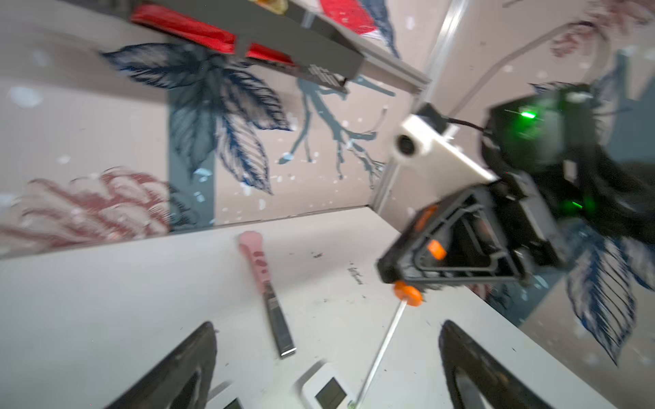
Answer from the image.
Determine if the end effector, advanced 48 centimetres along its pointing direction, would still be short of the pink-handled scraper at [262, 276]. nope
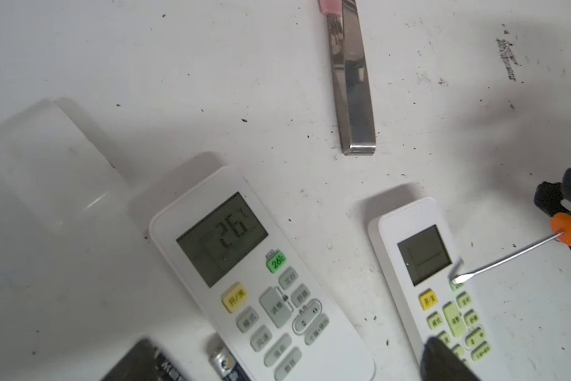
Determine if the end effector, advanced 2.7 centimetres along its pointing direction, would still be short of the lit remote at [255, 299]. yep
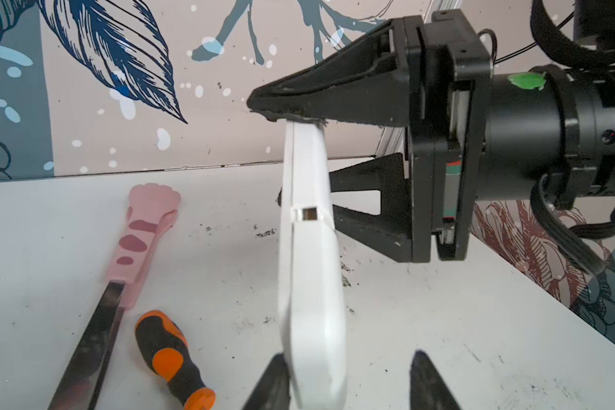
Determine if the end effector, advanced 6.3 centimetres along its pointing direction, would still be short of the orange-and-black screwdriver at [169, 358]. yep
